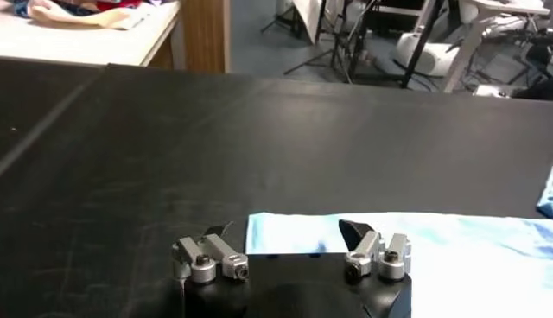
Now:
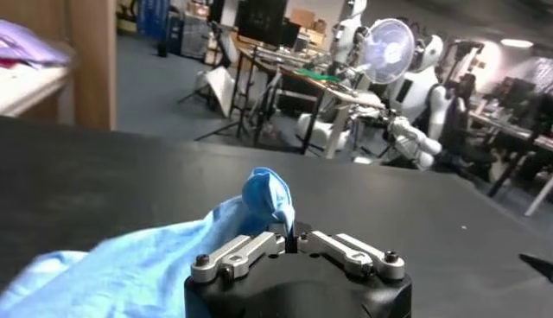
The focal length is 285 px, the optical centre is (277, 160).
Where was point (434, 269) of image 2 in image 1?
out of view
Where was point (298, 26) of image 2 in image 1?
out of view
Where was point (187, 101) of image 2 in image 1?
[270, 29]
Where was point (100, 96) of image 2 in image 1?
[213, 32]
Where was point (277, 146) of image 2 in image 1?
[374, 75]
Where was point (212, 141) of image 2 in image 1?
[303, 73]
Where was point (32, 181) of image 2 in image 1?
[213, 155]
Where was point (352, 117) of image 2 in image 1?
[484, 33]
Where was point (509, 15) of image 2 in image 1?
out of view
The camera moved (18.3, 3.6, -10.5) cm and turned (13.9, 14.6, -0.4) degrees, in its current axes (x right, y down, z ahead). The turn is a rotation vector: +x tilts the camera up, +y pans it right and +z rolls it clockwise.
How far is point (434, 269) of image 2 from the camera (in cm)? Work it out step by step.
In image 1: out of view, so can't triangulate
Depth by eye ≈ 43.5 cm
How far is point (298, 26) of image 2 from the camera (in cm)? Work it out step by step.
In image 1: out of view, so can't triangulate
Depth by eye ≈ 375.5 cm
